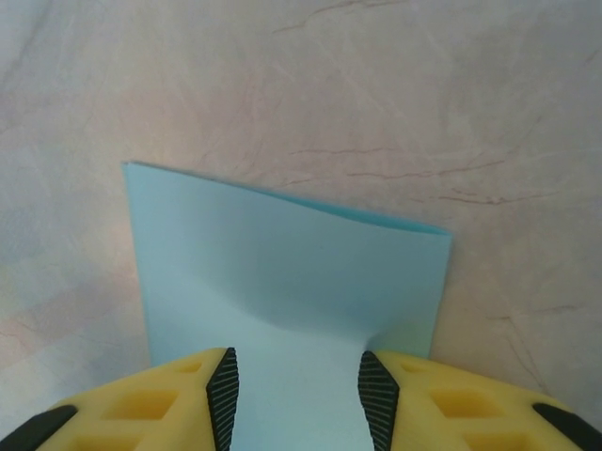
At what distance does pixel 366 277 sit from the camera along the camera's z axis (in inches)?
3.32

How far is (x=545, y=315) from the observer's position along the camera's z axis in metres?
0.07

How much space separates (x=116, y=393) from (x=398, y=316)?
59 millimetres

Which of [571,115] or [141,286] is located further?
[141,286]

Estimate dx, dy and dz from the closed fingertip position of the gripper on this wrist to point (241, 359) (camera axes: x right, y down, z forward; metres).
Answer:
(-0.019, 0.006, 0.023)

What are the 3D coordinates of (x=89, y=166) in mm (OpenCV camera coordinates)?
(-69, -20, 122)

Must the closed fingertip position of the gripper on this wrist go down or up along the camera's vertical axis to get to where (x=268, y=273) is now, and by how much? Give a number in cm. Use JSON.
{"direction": "up", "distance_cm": 2.3}

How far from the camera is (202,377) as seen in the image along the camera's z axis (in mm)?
73

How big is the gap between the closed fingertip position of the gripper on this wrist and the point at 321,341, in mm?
8

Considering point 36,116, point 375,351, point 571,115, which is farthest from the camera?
point 36,116

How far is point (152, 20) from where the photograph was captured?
9.1 centimetres

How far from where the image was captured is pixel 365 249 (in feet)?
0.27

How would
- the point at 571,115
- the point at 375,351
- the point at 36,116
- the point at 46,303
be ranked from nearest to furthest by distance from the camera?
the point at 571,115 → the point at 375,351 → the point at 36,116 → the point at 46,303

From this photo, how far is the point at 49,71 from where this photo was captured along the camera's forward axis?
117mm

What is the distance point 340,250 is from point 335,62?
4.0 cm

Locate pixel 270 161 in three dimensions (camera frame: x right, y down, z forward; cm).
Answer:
(-0.6, -1.5, 8.7)

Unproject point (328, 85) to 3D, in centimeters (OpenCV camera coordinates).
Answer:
(0.7, -2.9, 7.5)

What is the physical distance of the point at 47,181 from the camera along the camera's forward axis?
0.454 ft

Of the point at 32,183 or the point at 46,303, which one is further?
the point at 46,303

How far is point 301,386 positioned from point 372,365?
0.03m

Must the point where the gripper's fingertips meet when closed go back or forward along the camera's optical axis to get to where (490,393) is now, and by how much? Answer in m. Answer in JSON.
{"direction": "back", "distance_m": 0.028}

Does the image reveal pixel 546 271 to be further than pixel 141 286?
No

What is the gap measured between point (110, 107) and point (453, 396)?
115 millimetres

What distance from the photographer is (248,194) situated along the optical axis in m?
0.09

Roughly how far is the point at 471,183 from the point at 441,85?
0.73 inches

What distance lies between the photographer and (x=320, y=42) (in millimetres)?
73

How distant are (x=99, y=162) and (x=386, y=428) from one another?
112 millimetres
